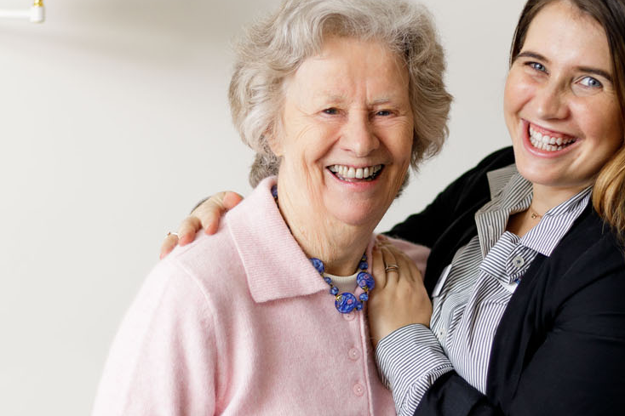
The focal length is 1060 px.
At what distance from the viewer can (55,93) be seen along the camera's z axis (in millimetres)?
2026

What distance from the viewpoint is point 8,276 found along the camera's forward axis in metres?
2.04

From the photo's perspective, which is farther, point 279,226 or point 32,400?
point 32,400

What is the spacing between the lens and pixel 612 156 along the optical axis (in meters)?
1.42

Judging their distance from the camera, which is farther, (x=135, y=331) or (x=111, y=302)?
(x=111, y=302)

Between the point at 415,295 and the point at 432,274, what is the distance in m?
0.18

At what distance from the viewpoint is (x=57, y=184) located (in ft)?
6.70

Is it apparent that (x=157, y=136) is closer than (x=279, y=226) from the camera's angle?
No

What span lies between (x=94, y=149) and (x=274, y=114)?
0.71m

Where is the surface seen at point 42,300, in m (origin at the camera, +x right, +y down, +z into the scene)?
(-0.52, 0.18, 2.05)

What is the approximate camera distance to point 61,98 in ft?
6.66

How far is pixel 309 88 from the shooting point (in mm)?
1385

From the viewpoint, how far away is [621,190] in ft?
4.49

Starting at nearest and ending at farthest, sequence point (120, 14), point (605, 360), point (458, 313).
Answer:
point (605, 360)
point (458, 313)
point (120, 14)

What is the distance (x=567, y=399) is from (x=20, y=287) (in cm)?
117

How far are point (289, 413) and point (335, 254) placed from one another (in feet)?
0.77

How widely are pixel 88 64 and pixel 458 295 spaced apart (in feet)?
2.94

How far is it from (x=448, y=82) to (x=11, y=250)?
0.94 m

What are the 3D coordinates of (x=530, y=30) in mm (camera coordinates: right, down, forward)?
(302, -245, 1467)

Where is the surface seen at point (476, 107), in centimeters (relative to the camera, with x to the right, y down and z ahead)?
(34, -21, 221)

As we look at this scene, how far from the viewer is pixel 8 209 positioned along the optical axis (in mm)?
2028

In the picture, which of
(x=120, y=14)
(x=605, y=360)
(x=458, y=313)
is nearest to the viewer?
(x=605, y=360)

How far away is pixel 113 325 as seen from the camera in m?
2.08
